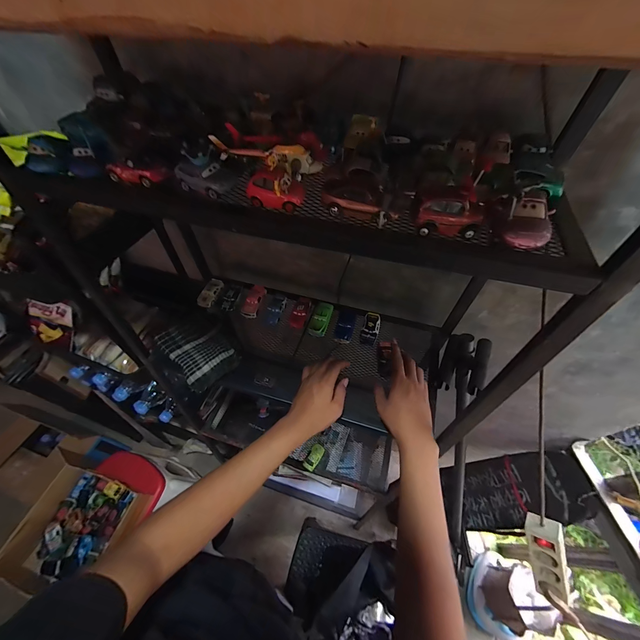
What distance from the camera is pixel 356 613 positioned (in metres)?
0.655

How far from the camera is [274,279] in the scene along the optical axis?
0.719 metres

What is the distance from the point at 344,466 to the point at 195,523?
2.897 ft

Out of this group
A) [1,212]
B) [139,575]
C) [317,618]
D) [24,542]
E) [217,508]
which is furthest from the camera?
[24,542]

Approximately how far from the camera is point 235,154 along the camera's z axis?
0.841ft

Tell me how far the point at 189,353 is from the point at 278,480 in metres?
0.817

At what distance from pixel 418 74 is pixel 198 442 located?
148.8 cm

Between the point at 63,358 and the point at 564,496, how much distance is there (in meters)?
1.522

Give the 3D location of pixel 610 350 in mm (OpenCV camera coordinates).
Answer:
(561, 59, 537)

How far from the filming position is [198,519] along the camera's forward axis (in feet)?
1.128

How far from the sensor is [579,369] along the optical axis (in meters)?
0.595

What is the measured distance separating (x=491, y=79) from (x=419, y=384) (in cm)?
40.0

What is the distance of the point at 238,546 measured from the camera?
3.828 ft

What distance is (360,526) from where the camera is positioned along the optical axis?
3.848 feet

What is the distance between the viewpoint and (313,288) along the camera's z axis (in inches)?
27.69

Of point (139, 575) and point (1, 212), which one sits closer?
point (139, 575)

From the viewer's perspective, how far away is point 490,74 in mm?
301

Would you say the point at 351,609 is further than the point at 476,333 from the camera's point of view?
Yes

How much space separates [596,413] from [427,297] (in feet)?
1.762

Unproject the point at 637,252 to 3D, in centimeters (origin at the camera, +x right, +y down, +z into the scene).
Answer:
(20.1, -4.3, 17.7)

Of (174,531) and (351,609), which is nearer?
(174,531)

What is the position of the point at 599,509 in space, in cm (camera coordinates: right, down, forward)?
(76.7, 51.9, 76.3)

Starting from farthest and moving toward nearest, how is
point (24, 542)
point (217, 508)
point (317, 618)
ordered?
point (24, 542) > point (317, 618) > point (217, 508)
